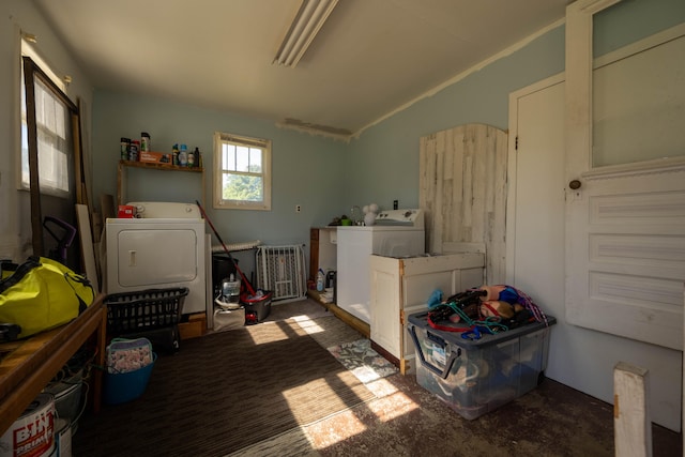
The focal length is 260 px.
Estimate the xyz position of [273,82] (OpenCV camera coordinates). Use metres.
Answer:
(-0.73, -1.55, 2.73)

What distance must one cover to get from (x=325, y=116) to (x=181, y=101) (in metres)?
1.81

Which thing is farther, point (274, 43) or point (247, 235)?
point (247, 235)

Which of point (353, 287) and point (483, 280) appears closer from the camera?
point (483, 280)

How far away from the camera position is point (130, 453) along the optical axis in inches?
48.5

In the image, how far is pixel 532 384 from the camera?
1.75 metres

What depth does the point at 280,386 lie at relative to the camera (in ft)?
5.74

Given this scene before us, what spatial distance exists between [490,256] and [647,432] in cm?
188

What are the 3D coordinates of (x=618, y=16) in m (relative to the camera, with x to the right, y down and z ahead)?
(1.69, -1.30, 1.58)

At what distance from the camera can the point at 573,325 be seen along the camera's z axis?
1.73m

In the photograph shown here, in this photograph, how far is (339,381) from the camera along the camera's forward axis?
71.1 inches

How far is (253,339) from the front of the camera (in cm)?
246

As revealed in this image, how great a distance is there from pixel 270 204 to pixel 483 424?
3.34m

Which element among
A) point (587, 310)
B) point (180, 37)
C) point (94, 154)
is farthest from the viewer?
point (94, 154)

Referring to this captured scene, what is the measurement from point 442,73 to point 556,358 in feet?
8.48

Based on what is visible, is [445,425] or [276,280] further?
[276,280]

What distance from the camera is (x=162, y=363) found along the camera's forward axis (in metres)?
2.01

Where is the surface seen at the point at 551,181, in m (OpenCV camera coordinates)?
(1.52, -0.34, 1.86)

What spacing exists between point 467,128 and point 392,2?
123 centimetres

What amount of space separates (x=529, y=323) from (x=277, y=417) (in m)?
1.66

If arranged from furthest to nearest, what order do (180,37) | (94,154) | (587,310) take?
1. (94,154)
2. (180,37)
3. (587,310)

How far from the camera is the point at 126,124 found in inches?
119

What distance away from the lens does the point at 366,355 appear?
2.14 metres
